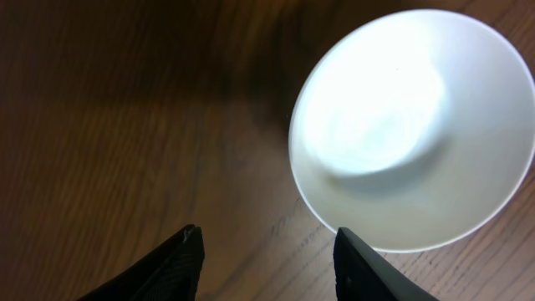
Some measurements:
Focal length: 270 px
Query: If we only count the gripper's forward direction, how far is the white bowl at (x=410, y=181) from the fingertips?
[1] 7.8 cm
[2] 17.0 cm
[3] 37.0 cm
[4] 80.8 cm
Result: 1
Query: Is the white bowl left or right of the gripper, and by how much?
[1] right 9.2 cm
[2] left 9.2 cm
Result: 1
